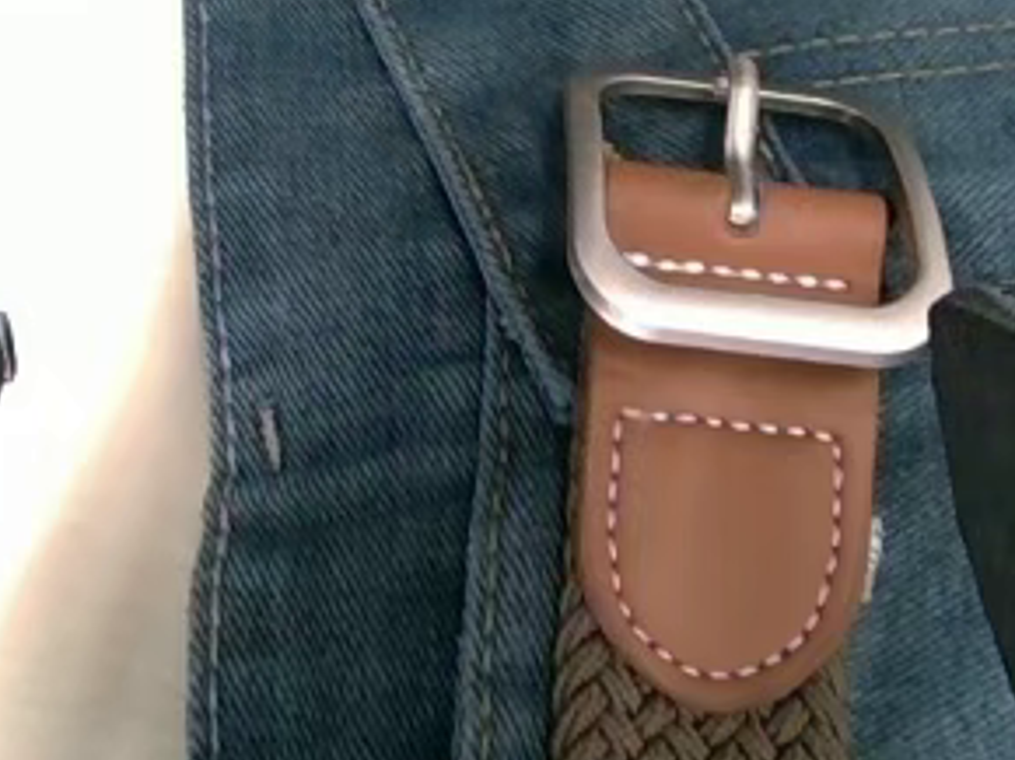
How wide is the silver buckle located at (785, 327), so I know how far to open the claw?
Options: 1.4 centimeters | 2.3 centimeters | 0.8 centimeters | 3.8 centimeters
3.8 centimeters
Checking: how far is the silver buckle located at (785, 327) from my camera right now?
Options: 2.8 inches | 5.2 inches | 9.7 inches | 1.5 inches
5.2 inches
